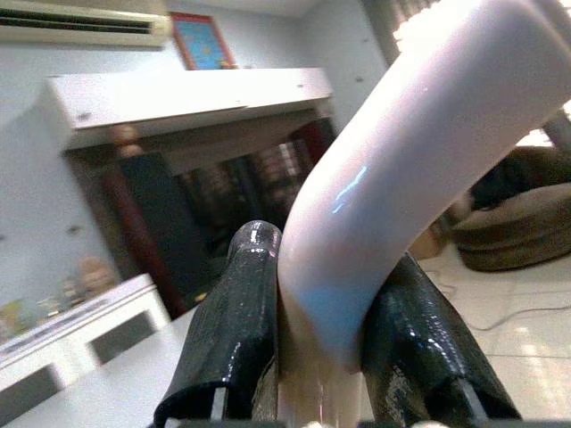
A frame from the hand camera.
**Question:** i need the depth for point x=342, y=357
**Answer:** 0.071 meters

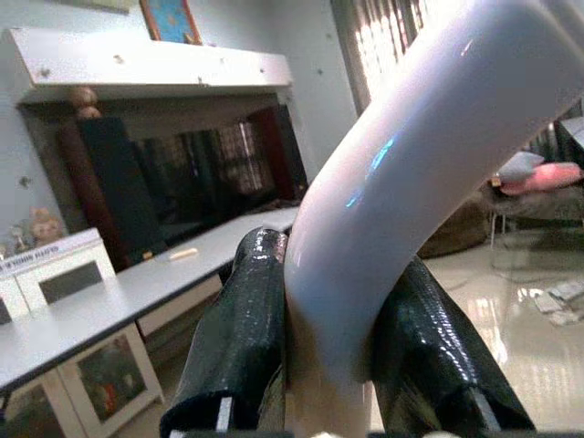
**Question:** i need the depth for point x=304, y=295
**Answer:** 0.067 meters

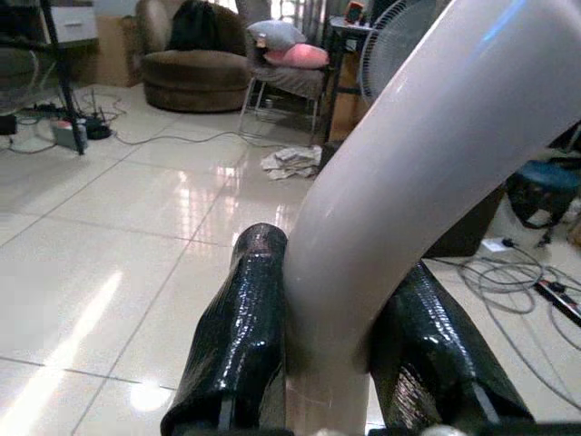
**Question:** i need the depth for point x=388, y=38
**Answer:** 1.033 meters

